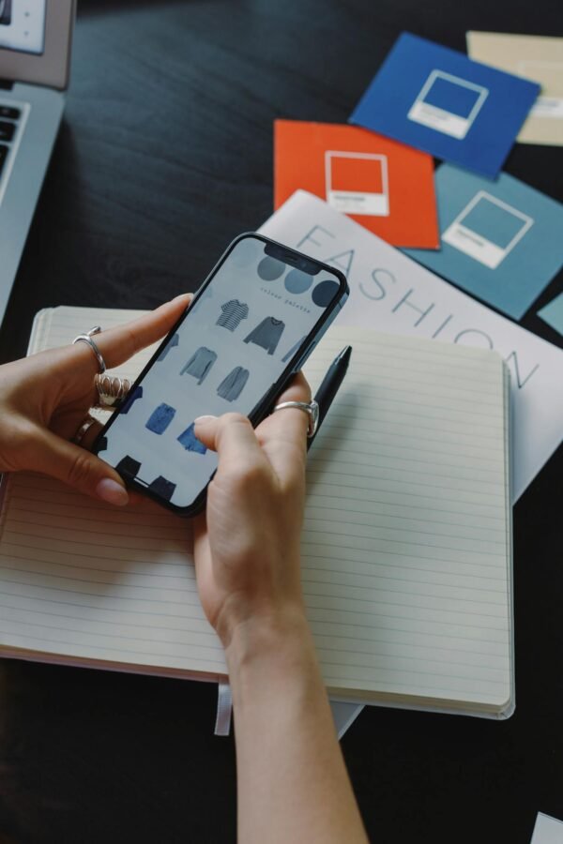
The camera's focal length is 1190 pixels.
Find the distance between the black pen and the camera. No need to be exact.
Answer:
0.59 metres
Is the gap between the camera and the lined notebook page at pixel (412, 522) smaller than 1.3 metres? (yes/no)
Answer:
Yes
I need to know: is the blue paper card at pixel (446, 104) over 0.5 metres from the camera? (yes/no)
Answer:
Yes
